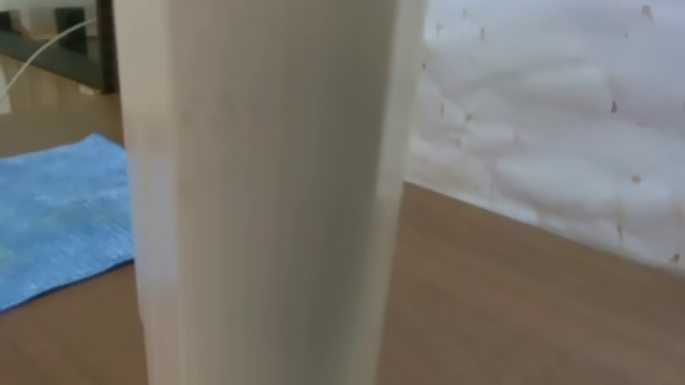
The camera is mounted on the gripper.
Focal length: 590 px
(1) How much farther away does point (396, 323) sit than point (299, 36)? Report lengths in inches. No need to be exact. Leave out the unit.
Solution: 13
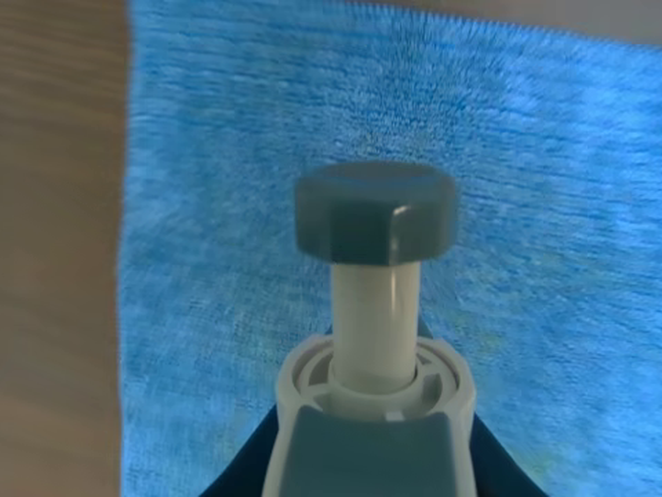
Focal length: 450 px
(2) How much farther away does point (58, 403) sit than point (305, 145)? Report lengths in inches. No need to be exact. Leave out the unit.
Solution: 3
